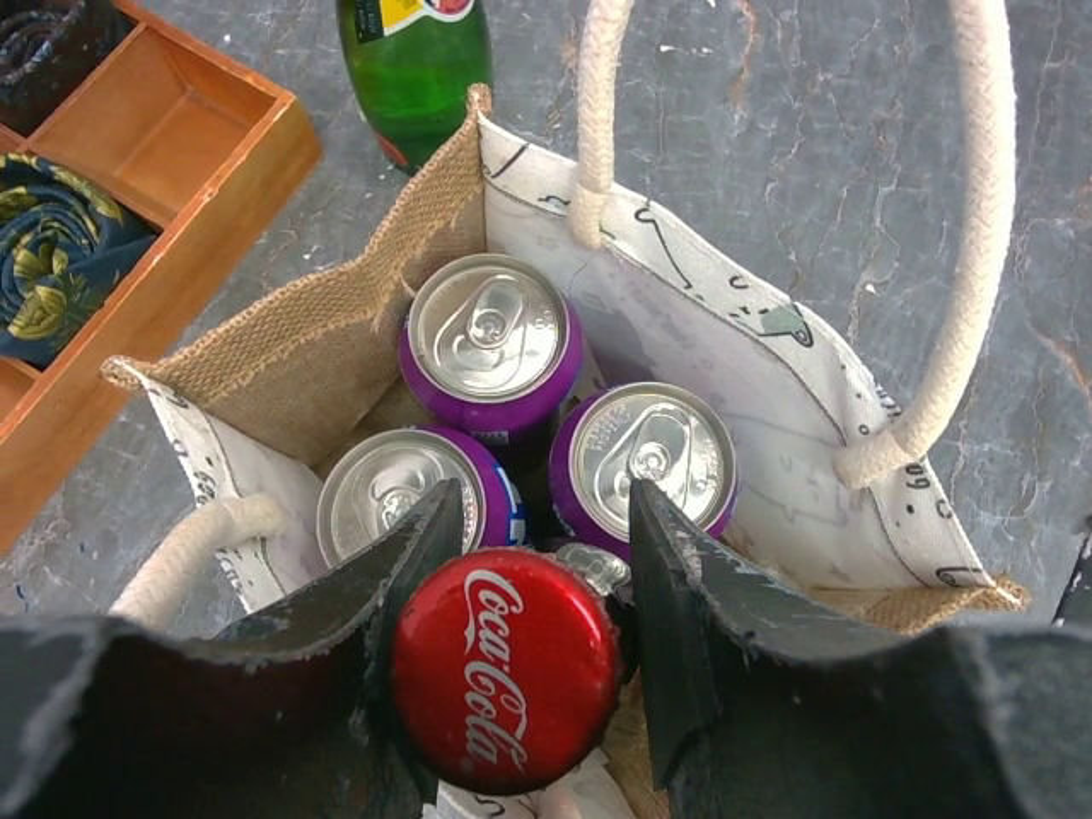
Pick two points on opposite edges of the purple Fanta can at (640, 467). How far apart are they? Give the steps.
Actual span ~ 6.1 cm
Edges: (552, 490), (732, 445)
Span in pixels = sqrt((732 - 552)**2 + (490 - 445)**2) = 186 px
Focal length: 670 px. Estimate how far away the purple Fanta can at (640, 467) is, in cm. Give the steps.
Distance = focal length * actual span / span in pixels = 670 * 6.1 / 186 = 22.0 cm
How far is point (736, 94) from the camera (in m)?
0.39
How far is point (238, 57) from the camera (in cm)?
38.2
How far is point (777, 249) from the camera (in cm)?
36.3
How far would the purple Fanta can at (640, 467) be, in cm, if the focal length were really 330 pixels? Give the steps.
Distance = focal length * actual span / span in pixels = 330 * 6.1 / 186 = 10.8 cm
